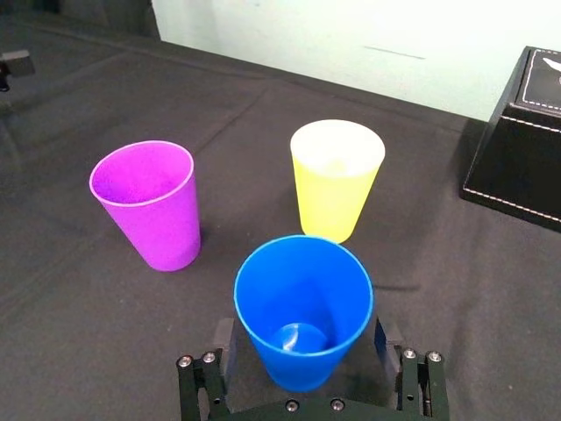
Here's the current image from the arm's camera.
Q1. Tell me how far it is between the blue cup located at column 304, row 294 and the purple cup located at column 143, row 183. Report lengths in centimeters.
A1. 14.4cm.

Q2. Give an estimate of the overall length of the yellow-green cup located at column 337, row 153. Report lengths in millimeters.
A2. 91mm.

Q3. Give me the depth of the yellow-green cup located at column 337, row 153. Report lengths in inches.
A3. 10.6in.

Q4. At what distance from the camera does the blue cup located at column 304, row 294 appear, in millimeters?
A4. 211mm.

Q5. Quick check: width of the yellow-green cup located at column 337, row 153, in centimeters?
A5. 5.7cm.

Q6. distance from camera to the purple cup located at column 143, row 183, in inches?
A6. 10.0in.

